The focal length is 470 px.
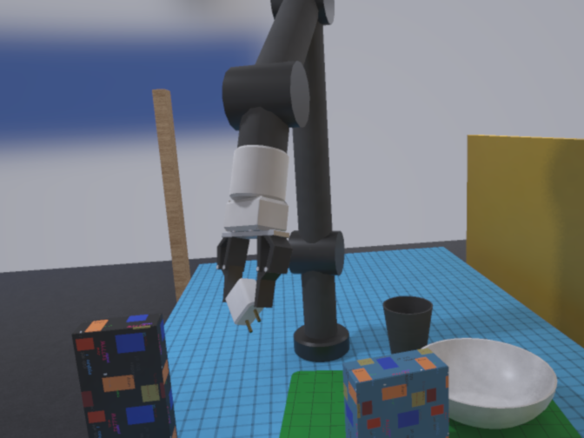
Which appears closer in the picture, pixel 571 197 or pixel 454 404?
pixel 454 404

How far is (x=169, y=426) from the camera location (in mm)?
581

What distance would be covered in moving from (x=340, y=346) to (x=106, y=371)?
398mm

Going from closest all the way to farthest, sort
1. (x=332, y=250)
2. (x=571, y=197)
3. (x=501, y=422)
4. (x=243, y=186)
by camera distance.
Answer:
(x=243, y=186) → (x=501, y=422) → (x=332, y=250) → (x=571, y=197)

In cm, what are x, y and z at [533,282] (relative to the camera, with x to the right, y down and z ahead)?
(57.3, 15.0, 110.3)

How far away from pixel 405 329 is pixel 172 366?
16.20 inches

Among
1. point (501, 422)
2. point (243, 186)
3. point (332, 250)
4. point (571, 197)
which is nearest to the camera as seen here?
point (243, 186)

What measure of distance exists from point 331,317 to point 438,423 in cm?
39.3

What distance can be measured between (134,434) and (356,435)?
0.980 ft

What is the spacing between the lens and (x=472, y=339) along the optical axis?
2.397 feet

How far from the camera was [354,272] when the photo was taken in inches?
50.97

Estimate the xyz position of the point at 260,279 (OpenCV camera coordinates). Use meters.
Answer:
(-0.034, 0.065, 0.511)

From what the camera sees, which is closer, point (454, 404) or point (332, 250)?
point (454, 404)

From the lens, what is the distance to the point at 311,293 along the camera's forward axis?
81.5 cm

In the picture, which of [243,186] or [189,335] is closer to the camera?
[243,186]

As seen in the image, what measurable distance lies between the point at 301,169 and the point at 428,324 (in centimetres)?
33.3

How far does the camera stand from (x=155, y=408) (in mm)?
575

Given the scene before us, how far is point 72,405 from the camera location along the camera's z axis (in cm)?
249.0

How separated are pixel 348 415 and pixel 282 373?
1.158 feet

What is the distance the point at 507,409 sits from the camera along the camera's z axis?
1.816 feet

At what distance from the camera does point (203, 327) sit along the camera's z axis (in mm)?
1001

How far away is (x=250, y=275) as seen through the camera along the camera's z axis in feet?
4.35

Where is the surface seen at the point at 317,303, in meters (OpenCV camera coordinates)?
(0.044, 0.147, 0.815)
